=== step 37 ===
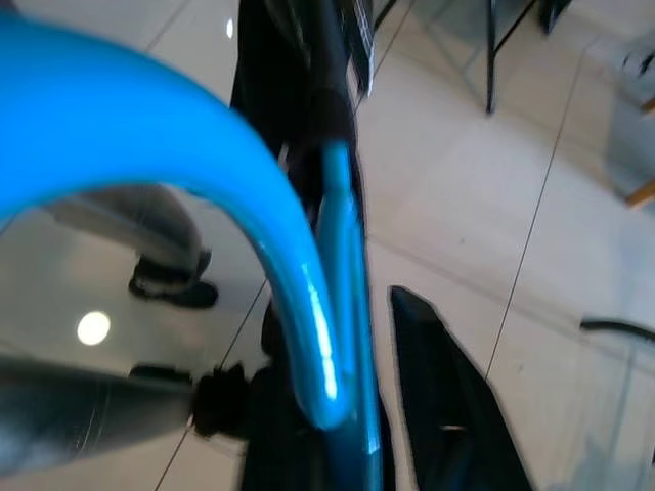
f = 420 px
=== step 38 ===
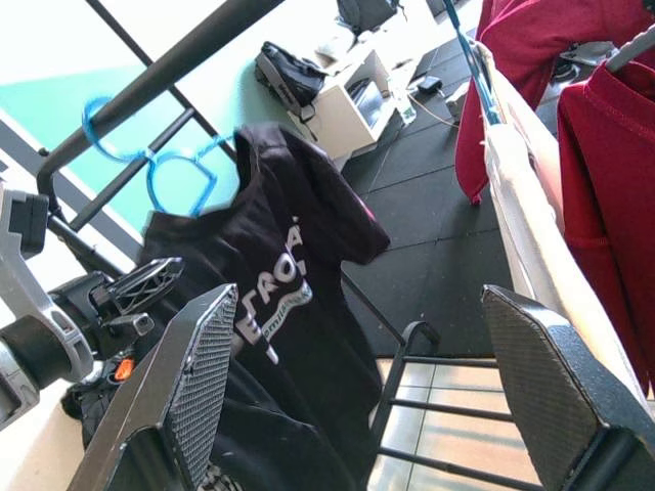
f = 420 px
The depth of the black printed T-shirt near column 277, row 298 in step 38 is 59.3 cm.
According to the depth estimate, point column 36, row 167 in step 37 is 7.5 cm from the camera.
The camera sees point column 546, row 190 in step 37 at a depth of 112.0 cm.
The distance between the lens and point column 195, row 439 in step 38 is 7.6 cm.
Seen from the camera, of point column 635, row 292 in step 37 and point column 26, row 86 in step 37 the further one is point column 635, row 292 in step 37.
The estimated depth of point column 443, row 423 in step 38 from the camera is 90.7 cm.
